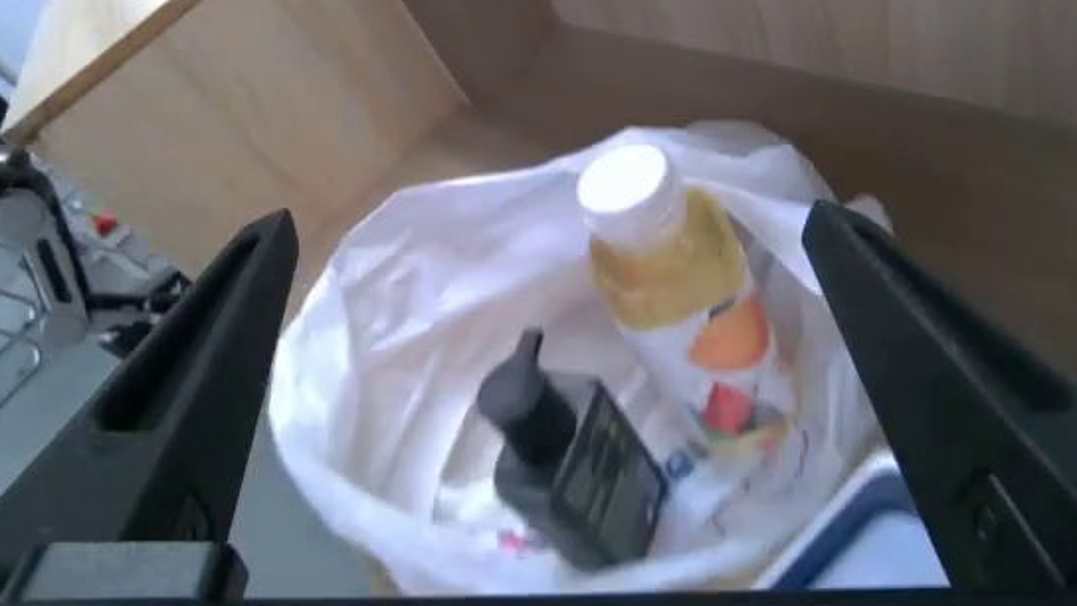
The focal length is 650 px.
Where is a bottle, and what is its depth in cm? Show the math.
Position in the image: (579, 480)
Endpoints: (517, 511), (618, 410)
Span in the image = √((618 − 517)² + (511 − 410)²) = 143 px
Actual span ≈ 6.9 cm
Distance = focal length × actual span ÷ span in the image = 650 × 6.9 ÷ 143 = 31.4 cm
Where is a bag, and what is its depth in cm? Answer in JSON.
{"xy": [460, 266], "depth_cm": 41.4}
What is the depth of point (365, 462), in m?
0.398
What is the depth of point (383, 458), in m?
0.405
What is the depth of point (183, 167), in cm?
60.7
